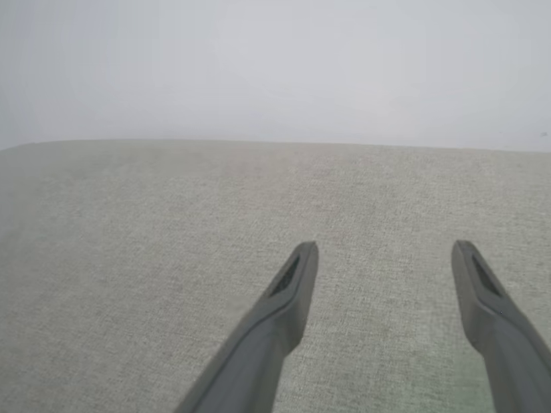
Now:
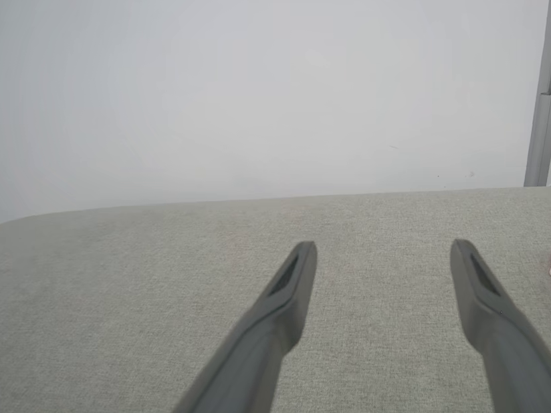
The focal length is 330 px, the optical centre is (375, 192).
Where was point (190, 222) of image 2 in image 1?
[190, 165]
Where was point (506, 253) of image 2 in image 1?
out of view
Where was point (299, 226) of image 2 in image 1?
[323, 183]
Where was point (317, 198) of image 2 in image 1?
[347, 147]
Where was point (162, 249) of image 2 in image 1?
[149, 197]
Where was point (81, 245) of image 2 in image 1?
[65, 182]
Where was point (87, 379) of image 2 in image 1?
[20, 375]
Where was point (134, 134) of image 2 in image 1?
[141, 55]
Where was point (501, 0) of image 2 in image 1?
out of view
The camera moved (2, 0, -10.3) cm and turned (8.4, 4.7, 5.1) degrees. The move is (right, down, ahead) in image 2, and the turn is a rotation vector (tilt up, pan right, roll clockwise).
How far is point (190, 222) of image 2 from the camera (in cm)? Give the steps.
Match in image 1: (190, 165)
Lens distortion: small
Without the rotation = (190, 165) rotated by (-8.4, -4.7, -5.1) degrees = (153, 232)
Disparity in x = 153 - 190 = -37 px
Pixels from centre = 153 - 375 = -222 px
Depth = (focal length × move right - pixels from centre × move ahead) / disparity = (330 × 2 - (-222) × (-10.3)) / (-37) = (660 - 2286.6) / (-37) = -1626.6 / (-37) = 44.0 cm
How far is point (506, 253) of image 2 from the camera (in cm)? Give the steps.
Match in image 1: out of view, so can't triangulate
Depth by eye ≈ 32.4 cm
